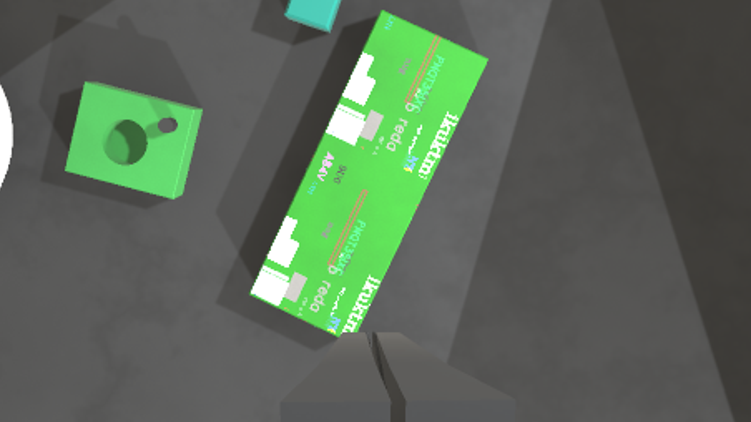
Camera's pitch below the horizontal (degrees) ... 82°
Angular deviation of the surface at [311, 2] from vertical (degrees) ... 90°
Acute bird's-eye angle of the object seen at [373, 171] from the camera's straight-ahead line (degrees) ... 25°
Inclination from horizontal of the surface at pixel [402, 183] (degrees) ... 0°
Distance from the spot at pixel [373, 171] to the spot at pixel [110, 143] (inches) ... 6 inches
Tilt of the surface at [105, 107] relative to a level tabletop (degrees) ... 0°
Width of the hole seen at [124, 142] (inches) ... 1 inch
